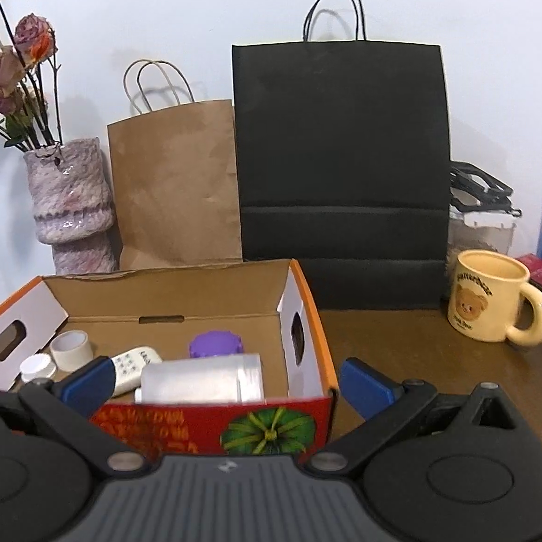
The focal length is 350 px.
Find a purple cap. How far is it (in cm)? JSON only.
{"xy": [213, 342], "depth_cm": 33.8}
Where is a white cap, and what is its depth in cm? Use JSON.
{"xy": [37, 365], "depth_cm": 31.3}
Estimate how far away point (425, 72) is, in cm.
28.9
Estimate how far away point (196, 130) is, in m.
0.431
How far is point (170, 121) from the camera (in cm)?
43.7
